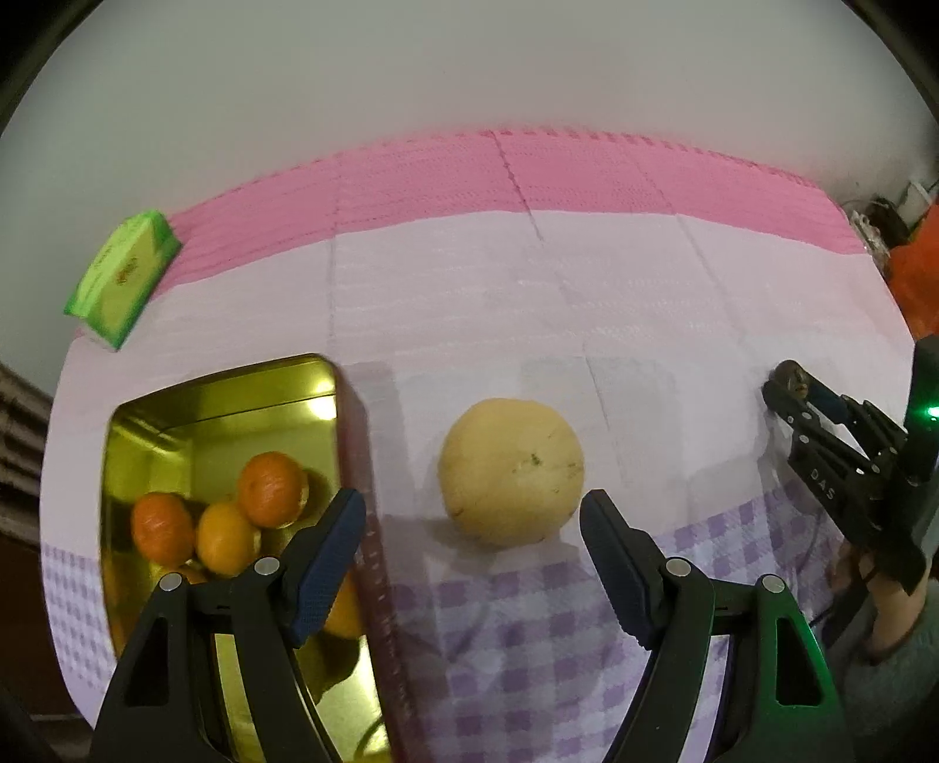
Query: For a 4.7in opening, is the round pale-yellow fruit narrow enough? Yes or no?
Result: Yes
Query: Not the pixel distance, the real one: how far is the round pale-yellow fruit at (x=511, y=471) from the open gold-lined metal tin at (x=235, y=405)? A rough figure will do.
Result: It comes to 6in.
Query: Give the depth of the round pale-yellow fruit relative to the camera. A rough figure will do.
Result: It's about 5in away.
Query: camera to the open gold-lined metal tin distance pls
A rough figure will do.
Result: That's 7in.
